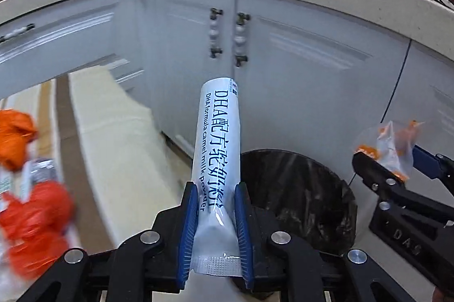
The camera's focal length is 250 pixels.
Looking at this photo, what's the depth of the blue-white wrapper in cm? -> approximately 13.2 cm
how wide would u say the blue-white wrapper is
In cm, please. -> approximately 2.5 cm
